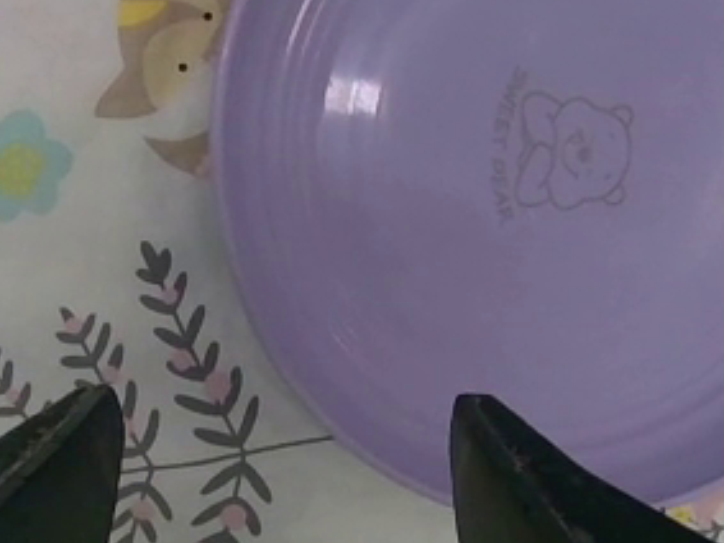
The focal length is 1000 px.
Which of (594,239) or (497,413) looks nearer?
(497,413)

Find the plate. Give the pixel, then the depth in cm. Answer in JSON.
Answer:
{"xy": [589, 103], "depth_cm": 27.3}

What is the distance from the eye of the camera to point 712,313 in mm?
289

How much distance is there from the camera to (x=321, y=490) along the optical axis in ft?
0.890

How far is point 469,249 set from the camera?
27.0 centimetres

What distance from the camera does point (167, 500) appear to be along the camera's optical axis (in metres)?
0.260

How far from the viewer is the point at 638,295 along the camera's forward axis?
28.3 centimetres

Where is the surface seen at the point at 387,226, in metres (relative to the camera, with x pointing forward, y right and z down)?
(0.264, 0.006, -0.012)

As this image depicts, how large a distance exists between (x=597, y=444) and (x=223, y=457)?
10.6 centimetres

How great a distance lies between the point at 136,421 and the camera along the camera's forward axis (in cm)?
25.6

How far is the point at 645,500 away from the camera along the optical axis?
275 millimetres

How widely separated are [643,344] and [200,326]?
124 millimetres

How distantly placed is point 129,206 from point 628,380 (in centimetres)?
14.6

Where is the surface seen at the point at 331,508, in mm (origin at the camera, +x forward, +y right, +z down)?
(273, -9, 65)

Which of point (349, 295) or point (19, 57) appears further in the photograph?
point (349, 295)

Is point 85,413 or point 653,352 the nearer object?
point 85,413

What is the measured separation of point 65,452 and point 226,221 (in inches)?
4.91

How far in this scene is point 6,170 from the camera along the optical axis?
0.794ft
